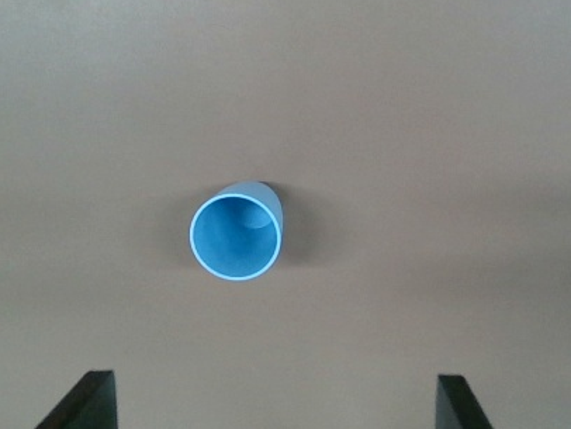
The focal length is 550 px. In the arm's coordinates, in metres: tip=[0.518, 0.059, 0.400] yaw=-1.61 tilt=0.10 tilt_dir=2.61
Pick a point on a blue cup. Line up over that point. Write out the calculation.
Blue cup: at (236, 228)
Where the gripper would land: (320, 168)
Error right in the picture ≈ -0.085 m
Error up in the picture ≈ -0.057 m
Picture right, in the arm's axes = (cos(yaw), sin(yaw)) = (cos(-1.61), sin(-1.61)) = (-0.039, -0.999)
Picture up, in the arm's axes = (-sin(yaw), cos(yaw)) = (0.999, -0.039)
Move = error right * picture right + error up * picture up = -0.085 * (-0.039, -0.999) + (-0.057) * (0.999, -0.039) = (-0.054, 0.087) m
Target = tip + move = (0.518, 0.059) + (-0.054, 0.087) = (0.464, 0.146) m
Distance to move = sqrt((-0.054)^2 + 0.087^2) = 0.102 m
Lined up before moving (within 0.02 m)? 0.102 >= 0.02, so no
